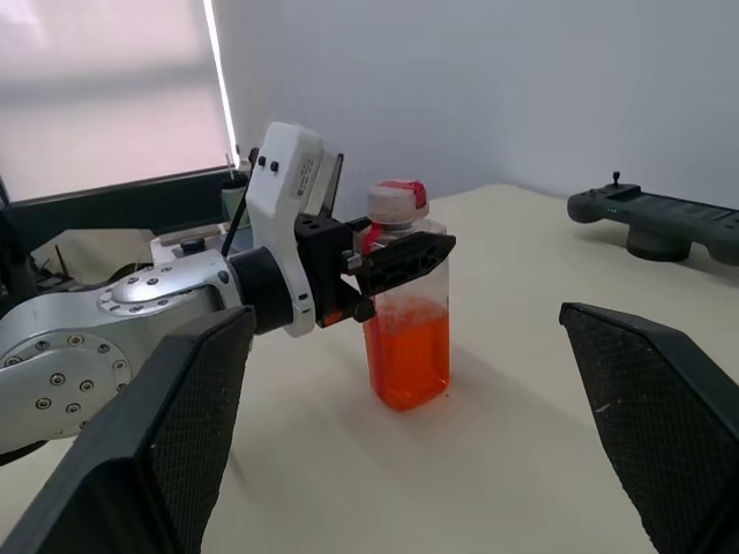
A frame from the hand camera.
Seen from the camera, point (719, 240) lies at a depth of 42.8 cm.
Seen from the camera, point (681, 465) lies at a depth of 6.6 cm.
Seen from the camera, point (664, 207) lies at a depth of 50.4 cm.
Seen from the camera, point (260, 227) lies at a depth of 24.9 cm.
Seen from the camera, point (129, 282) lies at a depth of 23.9 cm.
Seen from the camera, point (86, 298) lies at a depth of 22.6 cm.
